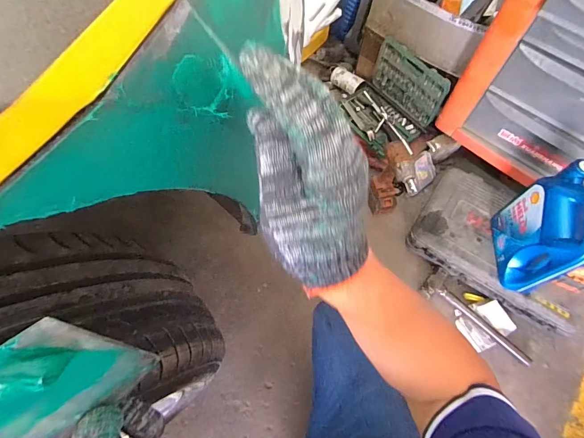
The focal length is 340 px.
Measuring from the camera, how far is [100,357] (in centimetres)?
21.3

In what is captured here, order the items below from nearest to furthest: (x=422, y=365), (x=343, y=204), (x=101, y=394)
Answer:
(x=343, y=204), (x=101, y=394), (x=422, y=365)

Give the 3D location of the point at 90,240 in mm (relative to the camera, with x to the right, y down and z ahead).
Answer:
(-230, 25, 390)

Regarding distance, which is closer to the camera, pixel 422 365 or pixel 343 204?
pixel 343 204

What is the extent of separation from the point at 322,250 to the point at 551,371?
3.290 feet

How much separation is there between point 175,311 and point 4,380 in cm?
24.2

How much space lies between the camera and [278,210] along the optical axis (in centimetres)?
20.4

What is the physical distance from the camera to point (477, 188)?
1.076 metres

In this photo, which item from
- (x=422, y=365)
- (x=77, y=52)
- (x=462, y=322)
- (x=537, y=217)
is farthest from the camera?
(x=462, y=322)

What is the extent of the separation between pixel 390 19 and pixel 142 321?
112.8 cm

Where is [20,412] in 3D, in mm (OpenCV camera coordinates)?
(-145, 103, 182)

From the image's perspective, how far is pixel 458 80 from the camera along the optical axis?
1.008 meters

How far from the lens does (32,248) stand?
337mm

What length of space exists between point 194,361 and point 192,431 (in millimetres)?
504

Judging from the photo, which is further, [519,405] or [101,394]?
[519,405]

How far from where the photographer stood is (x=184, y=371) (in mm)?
390

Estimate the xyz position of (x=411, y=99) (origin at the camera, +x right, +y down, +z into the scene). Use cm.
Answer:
(41.0, -41.1, 117.4)

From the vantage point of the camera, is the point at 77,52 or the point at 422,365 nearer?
the point at 77,52

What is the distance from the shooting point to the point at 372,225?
1.154 m

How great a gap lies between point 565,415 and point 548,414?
3.6 cm

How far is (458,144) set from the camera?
1.127 m

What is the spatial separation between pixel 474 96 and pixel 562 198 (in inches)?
15.21

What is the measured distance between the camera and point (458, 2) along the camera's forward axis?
3.511 ft
